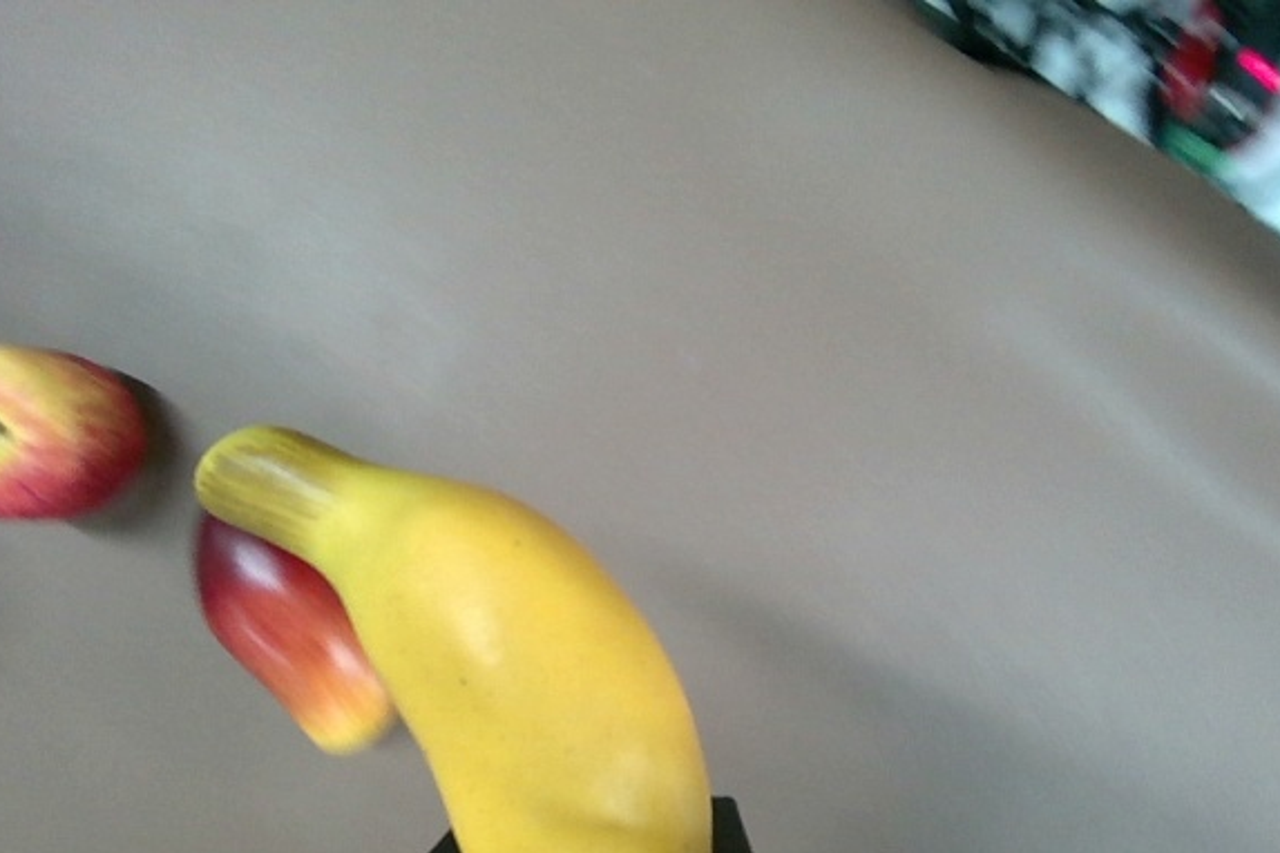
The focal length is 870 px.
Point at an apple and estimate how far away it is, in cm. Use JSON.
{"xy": [39, 429], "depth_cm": 33.2}
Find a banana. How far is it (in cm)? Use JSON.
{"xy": [537, 691], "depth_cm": 12.5}
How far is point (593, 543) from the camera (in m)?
0.404
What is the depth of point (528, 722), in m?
0.124
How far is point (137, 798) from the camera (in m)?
0.408
